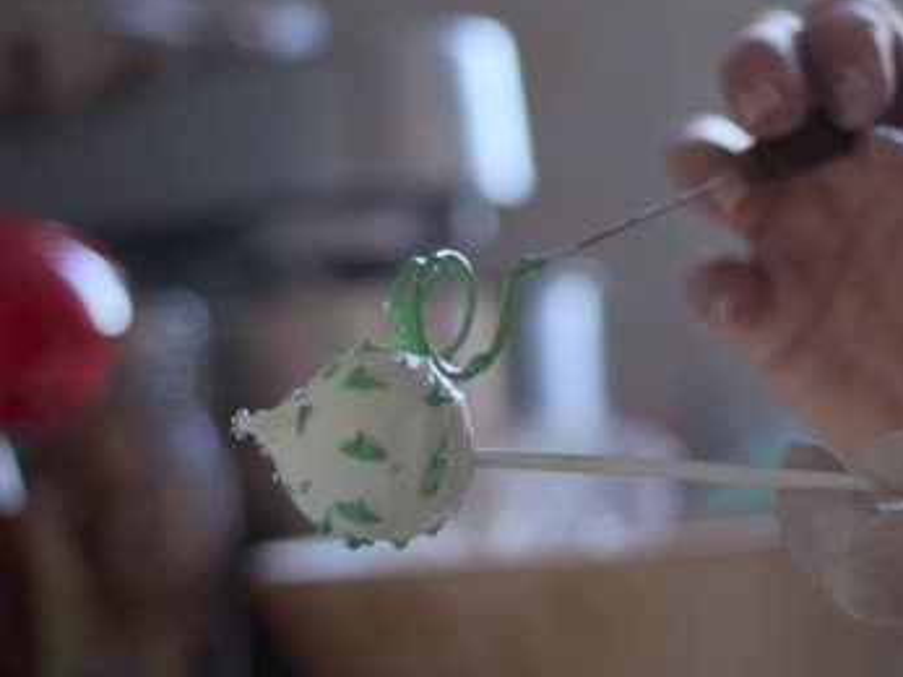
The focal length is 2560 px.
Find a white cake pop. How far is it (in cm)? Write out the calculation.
Position in the image: (370, 446)
Endpoints: (235, 423), (472, 462)
Apparent size = sqrt((472 - 235)^2 + (462 - 423)^2) = 240 px
Real size ≈ 5.2 cm
Depth = focal length * real size / apparent size = 2560 * 5.2 / 240 = 55.5 cm
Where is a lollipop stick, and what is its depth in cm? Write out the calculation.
Position in the image: (672, 469)
Endpoints: (474, 459), (870, 485)
Apparent size = sqrt((870 - 474)^2 + (485 - 459)^2) = 397 px
Real size ≈ 8.4 cm
Depth = focal length * real size / apparent size = 2560 * 8.4 / 397 = 54.2 cm
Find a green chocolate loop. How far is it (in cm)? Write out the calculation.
Position in the image: (420, 298)
Endpoints: (391, 324), (547, 261)
Apparent size = sqrt((547 - 391)^2 + (324 - 261)^2) = 168 px
Real size ≈ 3.8 cm
Depth = focal length * real size / apparent size = 2560 * 3.8 / 168 = 57.9 cm
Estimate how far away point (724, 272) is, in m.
0.86
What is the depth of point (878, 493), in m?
0.55
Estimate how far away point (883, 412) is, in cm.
85.7
